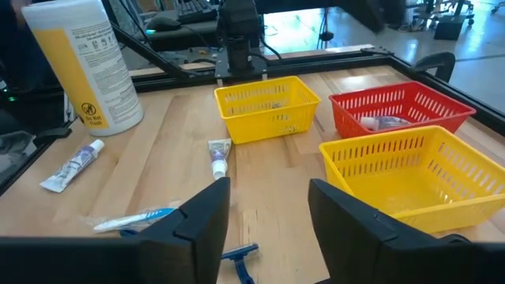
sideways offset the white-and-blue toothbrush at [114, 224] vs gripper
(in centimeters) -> 16.3 left
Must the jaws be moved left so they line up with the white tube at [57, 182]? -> yes
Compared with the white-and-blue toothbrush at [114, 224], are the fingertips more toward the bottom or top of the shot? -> top
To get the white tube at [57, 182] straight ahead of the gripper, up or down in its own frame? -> down
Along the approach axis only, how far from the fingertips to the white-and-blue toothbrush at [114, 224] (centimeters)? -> 14.1
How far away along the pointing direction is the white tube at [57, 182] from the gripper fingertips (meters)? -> 0.221
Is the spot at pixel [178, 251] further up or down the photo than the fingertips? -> down
